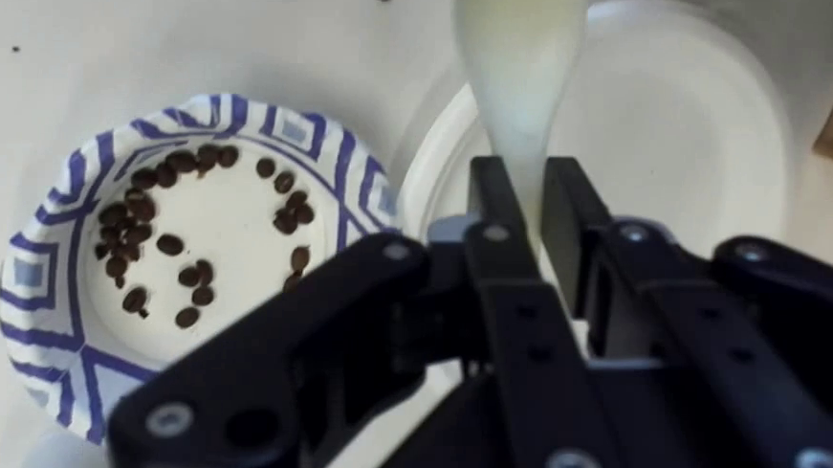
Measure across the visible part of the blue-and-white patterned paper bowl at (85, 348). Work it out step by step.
Actual size ≈ 13.7 cm
Opposite edges: (8, 353), (331, 120)
Size in pixels = √((331 − 8)² + (353 − 120)²) = 398 px
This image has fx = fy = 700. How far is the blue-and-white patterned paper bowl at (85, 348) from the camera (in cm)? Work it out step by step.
Depth = focal length × actual size / size in pixels = 700 × 13.7 / 398 = 24.1 cm
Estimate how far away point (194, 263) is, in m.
0.294
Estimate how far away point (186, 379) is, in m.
0.090
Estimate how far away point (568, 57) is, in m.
0.176
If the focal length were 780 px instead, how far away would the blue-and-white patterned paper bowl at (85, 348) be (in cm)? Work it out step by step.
Depth = focal length × actual size / size in pixels = 780 × 13.7 / 398 = 26.8 cm
